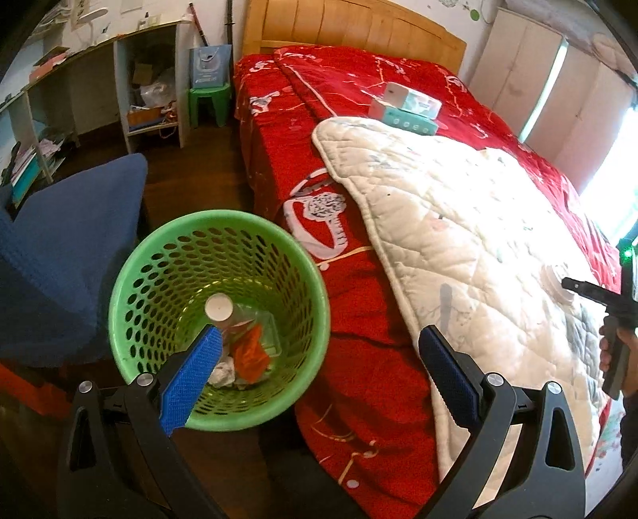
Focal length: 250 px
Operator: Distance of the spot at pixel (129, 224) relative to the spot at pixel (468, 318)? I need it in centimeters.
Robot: 48.1cm
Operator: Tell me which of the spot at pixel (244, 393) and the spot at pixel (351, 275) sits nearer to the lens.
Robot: the spot at pixel (351, 275)
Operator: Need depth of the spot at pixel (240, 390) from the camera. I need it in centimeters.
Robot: 37.3cm
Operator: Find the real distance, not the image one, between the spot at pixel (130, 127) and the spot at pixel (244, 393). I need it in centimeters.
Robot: 146.2cm
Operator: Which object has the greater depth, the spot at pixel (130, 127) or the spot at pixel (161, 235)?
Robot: the spot at pixel (130, 127)
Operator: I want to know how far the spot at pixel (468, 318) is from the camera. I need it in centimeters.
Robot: 19.0cm
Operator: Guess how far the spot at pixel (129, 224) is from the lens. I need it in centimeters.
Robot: 31.5cm
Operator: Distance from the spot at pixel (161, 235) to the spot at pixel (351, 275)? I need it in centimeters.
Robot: 24.9cm
